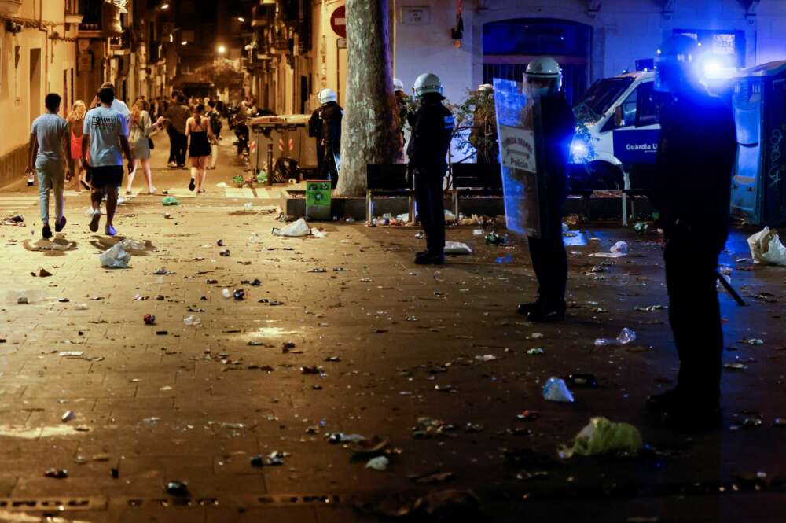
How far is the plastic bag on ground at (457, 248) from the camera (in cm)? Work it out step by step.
Edge pixels: (444, 248), (471, 249)
True size ≈ 29.7 cm
Size in the image = √((471 − 444)² + (249 − 248)²) = 27 px
Focal length ≈ 1260 px
Distance = focal length × true size / size in the image = 1260 × 29.7 / 27 = 1386.0 cm
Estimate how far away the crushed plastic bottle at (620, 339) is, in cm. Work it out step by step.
Edge pixels: (596, 346), (634, 331)
True size ≈ 27.7 cm
Size in the image = √((634 − 596)² + (346 − 331)²) = 41 px
Distance = focal length × true size / size in the image = 1260 × 27.7 / 41 = 851.3 cm
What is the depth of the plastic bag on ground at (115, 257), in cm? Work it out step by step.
Edge pixels: (100, 256), (131, 256)
True size ≈ 30.2 cm
Size in the image = 131 − 100 = 31 px
Distance = focal length × true size / size in the image = 1260 × 30.2 / 31 = 1227.5 cm
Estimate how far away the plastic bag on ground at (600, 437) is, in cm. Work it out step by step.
Edge pixels: (558, 450), (643, 445)
True size ≈ 39.3 cm
Size in the image = √((643 − 558)² + (450 − 445)²) = 85 px
Distance = focal length × true size / size in the image = 1260 × 39.3 / 85 = 582.6 cm
